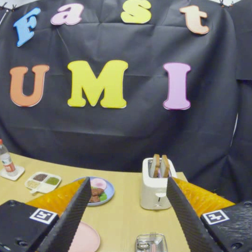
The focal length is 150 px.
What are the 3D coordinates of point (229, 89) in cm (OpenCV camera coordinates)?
(61.6, -23.9, 73.0)

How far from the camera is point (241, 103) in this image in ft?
2.32

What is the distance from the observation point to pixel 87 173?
74.4 cm

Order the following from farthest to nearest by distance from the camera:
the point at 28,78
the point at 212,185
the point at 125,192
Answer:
the point at 212,185
the point at 28,78
the point at 125,192

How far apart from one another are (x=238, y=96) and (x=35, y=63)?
1299mm

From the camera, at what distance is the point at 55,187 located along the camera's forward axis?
57.3cm

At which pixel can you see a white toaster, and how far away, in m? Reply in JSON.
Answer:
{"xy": [155, 185], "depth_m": 0.452}

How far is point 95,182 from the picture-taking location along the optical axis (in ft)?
2.11

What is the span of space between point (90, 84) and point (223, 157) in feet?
3.19

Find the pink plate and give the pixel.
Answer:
(85, 241)

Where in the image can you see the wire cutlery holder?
[151,246]

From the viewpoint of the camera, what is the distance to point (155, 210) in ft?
1.64

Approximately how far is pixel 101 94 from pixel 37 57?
53.2 centimetres

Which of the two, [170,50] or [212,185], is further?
[212,185]

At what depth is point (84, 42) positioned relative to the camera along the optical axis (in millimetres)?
747

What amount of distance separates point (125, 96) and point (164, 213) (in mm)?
686

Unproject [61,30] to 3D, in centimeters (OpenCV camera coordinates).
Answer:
(-43.3, -69.0, 71.9)

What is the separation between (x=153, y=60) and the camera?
2.537 ft

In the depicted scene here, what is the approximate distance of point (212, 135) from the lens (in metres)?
0.82

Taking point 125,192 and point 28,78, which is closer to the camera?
point 125,192

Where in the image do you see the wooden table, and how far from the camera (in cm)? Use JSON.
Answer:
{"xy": [121, 220], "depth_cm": 44.7}
